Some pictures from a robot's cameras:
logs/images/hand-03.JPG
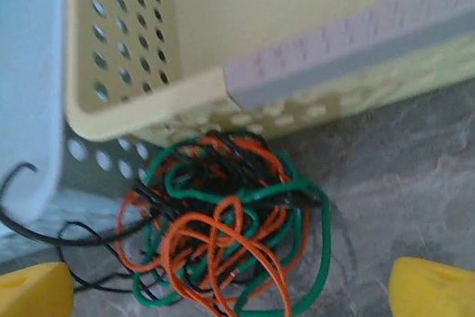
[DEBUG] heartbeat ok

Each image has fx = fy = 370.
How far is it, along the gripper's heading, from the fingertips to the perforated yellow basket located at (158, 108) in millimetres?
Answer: 44 millimetres
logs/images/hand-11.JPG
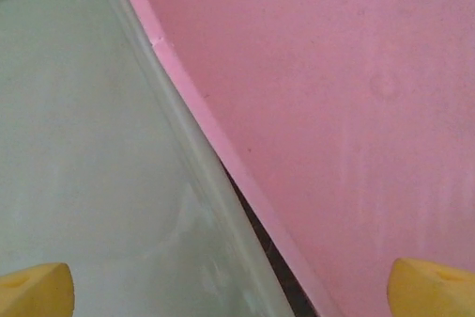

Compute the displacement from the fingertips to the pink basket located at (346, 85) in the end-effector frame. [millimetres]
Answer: right by 66 millimetres, up by 10 millimetres, forward by 126 millimetres
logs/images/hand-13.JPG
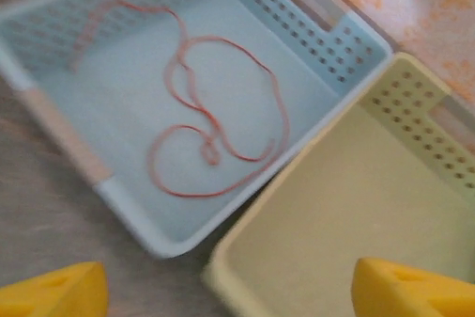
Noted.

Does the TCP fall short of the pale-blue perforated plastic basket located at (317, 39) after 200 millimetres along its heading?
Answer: yes
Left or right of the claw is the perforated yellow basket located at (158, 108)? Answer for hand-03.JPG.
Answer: left
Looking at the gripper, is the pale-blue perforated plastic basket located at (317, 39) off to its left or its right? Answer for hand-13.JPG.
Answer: right
